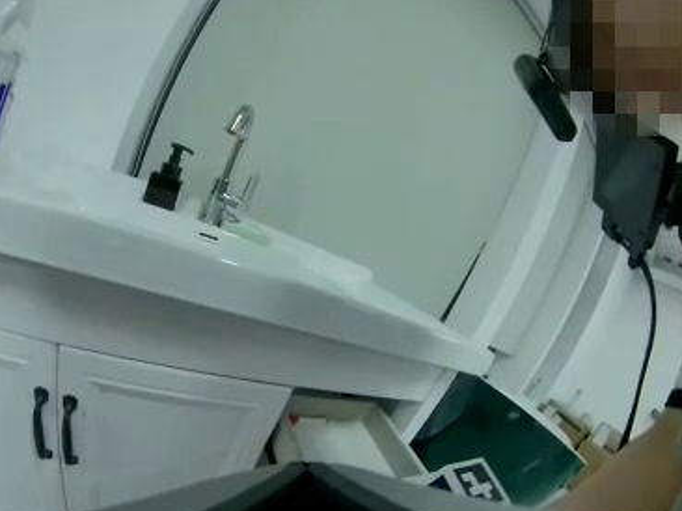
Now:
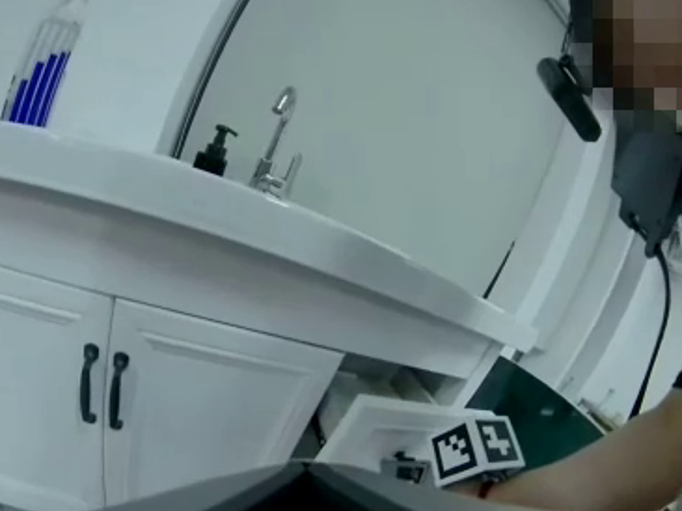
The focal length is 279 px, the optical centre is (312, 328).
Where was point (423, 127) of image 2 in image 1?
[390, 139]
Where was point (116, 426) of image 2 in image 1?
[71, 461]
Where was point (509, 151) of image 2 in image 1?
[477, 163]
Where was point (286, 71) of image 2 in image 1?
[247, 82]
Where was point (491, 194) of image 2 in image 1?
[457, 206]
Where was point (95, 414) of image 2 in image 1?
[51, 451]
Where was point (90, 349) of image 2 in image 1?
[39, 392]
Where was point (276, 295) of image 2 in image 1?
[219, 338]
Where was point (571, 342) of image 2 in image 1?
[538, 345]
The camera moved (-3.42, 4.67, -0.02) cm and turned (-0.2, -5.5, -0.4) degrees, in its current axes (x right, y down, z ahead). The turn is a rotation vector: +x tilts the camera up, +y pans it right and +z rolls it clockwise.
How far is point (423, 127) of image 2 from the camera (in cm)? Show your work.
Same point in image 1: (390, 139)
Lens distortion: too large to triangulate
Depth ≈ 90.3 cm
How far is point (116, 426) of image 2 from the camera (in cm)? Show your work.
Same point in image 1: (71, 461)
Lens distortion: too large to triangulate
Depth ≈ 31.3 cm
